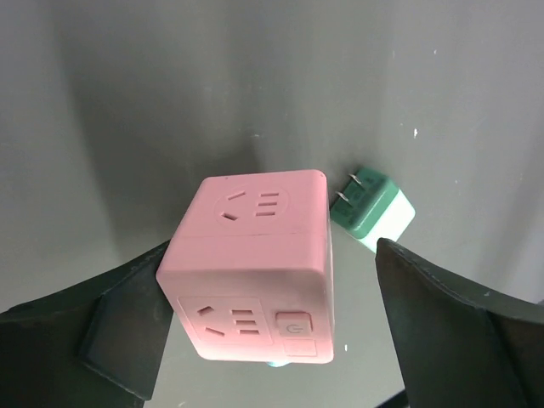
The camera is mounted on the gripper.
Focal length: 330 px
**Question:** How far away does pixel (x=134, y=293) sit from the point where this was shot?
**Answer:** Estimated at 10.2 centimeters.

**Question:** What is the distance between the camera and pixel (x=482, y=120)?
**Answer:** 26.4 centimeters.

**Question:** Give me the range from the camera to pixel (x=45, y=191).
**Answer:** The depth is 13.5 centimeters.

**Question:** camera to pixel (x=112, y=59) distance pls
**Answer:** Depth: 13.0 centimeters.

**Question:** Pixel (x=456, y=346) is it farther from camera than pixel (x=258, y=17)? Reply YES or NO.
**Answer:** NO

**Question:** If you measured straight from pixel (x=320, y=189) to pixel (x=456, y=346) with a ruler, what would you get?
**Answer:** It comes to 7.1 centimeters.

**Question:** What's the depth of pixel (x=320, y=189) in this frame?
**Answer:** I'd estimate 13.3 centimeters.

